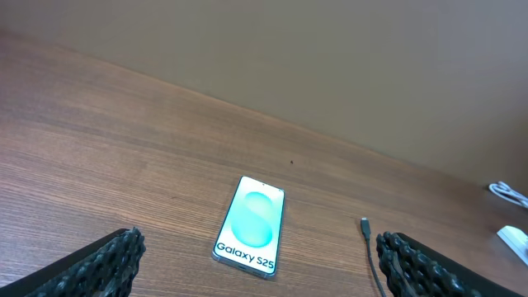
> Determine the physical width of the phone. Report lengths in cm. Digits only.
6.9
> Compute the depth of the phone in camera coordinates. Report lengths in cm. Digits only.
29.2
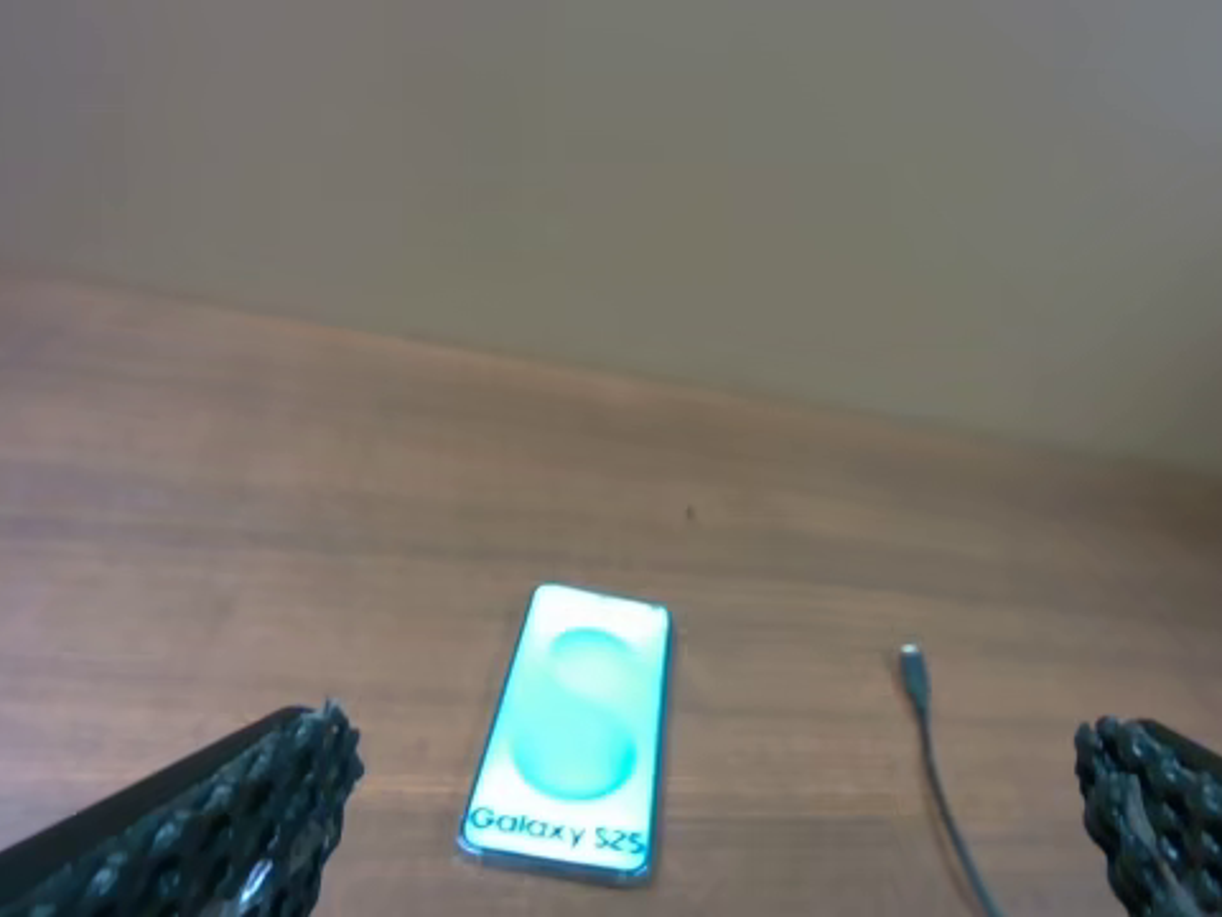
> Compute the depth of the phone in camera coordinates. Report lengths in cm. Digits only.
30.4
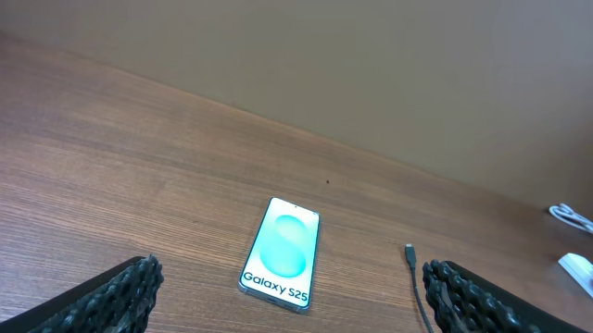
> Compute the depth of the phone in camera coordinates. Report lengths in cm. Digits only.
29.2
